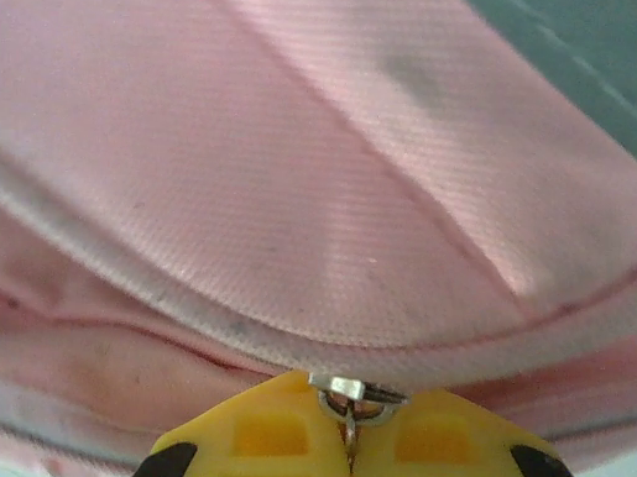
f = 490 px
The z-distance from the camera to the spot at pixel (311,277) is 8 centimeters.
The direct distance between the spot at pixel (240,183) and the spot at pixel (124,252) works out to 2 centimeters.
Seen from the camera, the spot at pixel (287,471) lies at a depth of 7 centimeters.
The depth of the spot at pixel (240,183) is 8 centimeters.
